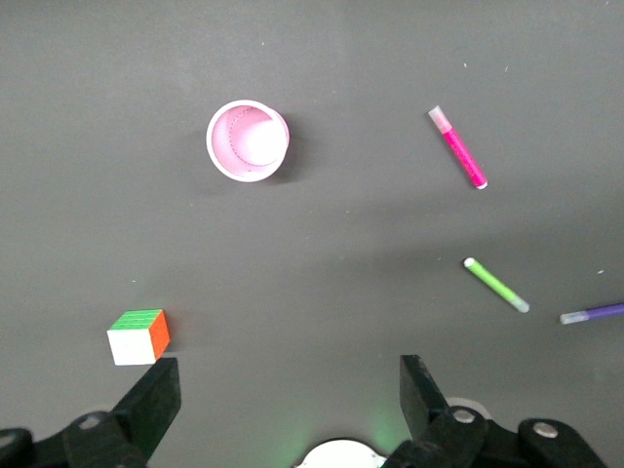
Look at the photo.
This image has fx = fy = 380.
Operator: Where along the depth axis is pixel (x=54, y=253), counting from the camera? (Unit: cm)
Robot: 56.7 cm.
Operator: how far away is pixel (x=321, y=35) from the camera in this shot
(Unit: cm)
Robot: 47.7 cm.
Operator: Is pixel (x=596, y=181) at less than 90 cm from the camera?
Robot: Yes.
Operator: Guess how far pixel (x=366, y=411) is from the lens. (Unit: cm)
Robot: 66.0 cm.
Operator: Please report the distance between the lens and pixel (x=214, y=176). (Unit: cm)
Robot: 53.2 cm.
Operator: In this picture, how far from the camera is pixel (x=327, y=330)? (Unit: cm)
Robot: 60.9 cm.
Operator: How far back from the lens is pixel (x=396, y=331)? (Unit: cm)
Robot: 60.9 cm.
